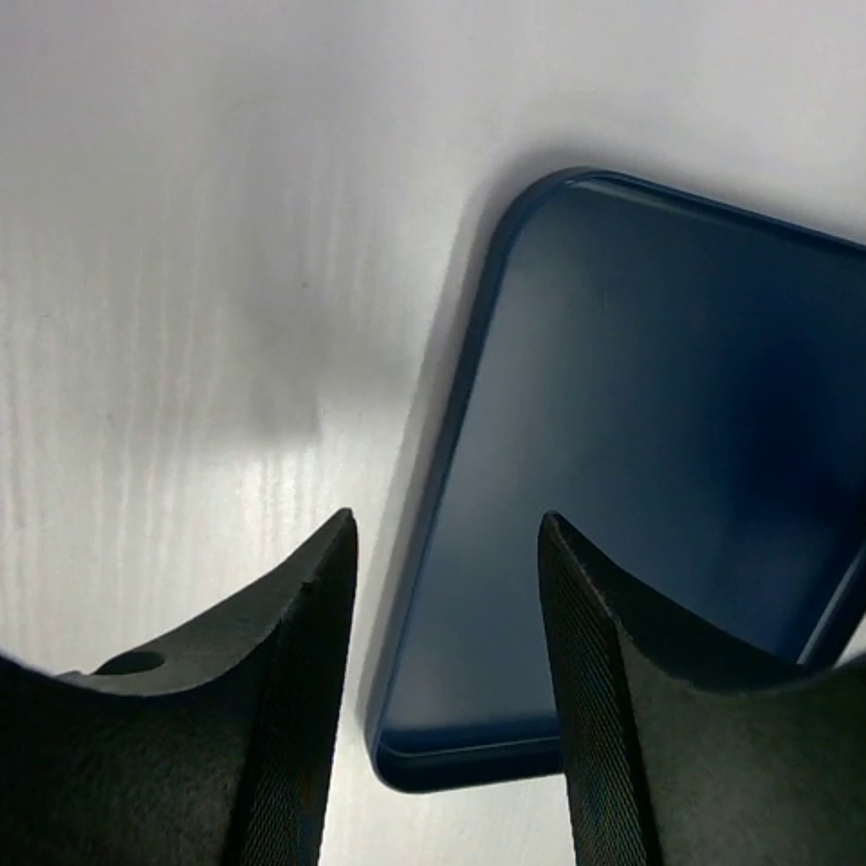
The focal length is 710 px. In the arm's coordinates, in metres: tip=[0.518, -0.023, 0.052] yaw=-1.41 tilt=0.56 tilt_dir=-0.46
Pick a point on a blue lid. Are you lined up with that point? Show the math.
Blue lid: pixel (738, 392)
Where the gripper would land: (398, 451)
Error right in the image ≈ 0.106 m
Error up in the image ≈ 0.003 m
Image right, in the arm's axes = (cos(yaw), sin(yaw)) = (cos(-1.41), sin(-1.41)) = (0.160, -0.987)
Image up, in the arm's axes = (-sin(yaw), cos(yaw)) = (0.987, 0.160)
Move = error right × image right + error up × image up = 0.106 × (0.160, -0.987) + 0.003 × (0.987, 0.160) = (0.020, -0.104) m
Target = tip + move = (0.518, -0.023) + (0.020, -0.104) = (0.538, -0.127) m
Distance to move = √(0.020² + (-0.104)²) = 0.106 m
Lined up (within 0.02 m)? 0.106 ≥ 0.02, so no
